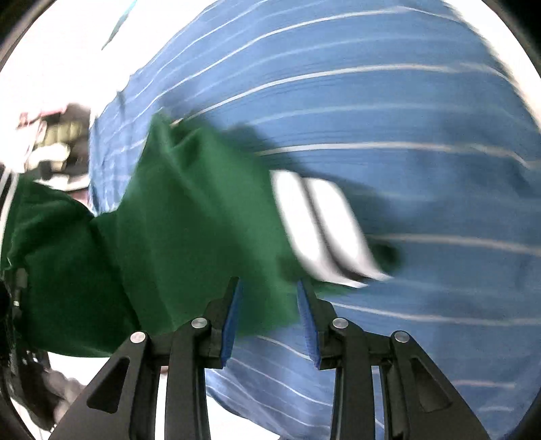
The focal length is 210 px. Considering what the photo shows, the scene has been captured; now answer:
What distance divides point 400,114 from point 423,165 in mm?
40

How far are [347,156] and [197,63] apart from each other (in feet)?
0.838

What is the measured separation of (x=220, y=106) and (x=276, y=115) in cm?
8.1

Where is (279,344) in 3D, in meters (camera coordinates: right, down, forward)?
(0.010, 0.138, 0.219)

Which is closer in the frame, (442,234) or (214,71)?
(442,234)

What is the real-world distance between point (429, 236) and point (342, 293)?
0.278 ft

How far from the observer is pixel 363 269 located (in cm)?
13.1

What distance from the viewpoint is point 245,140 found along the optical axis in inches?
7.51

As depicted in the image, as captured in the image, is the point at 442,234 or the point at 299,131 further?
the point at 299,131

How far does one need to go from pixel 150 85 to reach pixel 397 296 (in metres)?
0.534

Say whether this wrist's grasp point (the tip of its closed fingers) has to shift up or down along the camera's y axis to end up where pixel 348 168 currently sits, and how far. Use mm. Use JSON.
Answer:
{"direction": "up", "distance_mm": 80}

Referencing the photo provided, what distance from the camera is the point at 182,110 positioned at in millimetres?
245

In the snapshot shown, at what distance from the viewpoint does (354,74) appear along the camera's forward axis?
118 mm

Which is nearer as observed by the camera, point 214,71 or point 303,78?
point 303,78

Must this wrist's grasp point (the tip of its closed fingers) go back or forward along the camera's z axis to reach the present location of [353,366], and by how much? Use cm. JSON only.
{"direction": "back", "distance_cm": 7.7}

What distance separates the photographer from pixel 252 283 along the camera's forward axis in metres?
0.181

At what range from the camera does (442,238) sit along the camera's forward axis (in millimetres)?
107

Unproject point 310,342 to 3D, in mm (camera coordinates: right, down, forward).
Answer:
(16, 47, 76)

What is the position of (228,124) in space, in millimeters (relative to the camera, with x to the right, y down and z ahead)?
(-47, -111, 200)

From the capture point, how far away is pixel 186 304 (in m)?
0.185

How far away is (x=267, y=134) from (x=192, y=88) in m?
0.161

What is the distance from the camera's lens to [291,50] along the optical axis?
5.37 inches

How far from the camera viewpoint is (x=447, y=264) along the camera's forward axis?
0.349 ft

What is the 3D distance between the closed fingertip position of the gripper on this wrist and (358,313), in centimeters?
8.6

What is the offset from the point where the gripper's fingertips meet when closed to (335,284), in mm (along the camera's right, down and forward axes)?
(52, 11, 33)
